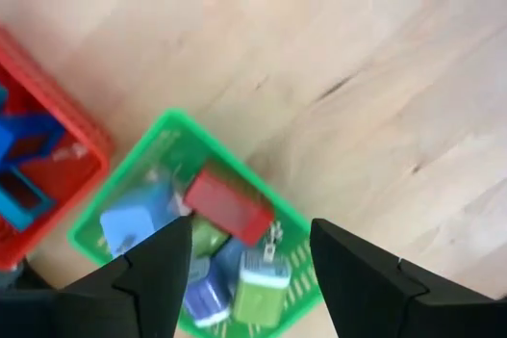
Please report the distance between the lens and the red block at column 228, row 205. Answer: From where the picture was taken, the red block at column 228, row 205 is about 19.7 centimetres away.
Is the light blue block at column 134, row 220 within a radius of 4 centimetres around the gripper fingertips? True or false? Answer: false
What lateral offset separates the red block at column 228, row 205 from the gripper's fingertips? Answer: Centering the tool tip on the red block at column 228, row 205 calls for a sideways translation of 0.6 centimetres left.
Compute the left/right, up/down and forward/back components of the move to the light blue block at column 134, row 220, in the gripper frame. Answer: The TCP reaches the light blue block at column 134, row 220 after a tool-frame translation of 5.6 centimetres left, 2.1 centimetres down and 4.8 centimetres forward.
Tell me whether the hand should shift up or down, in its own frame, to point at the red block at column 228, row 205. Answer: In gripper coordinates, the vertical direction toward the red block at column 228, row 205 is down.
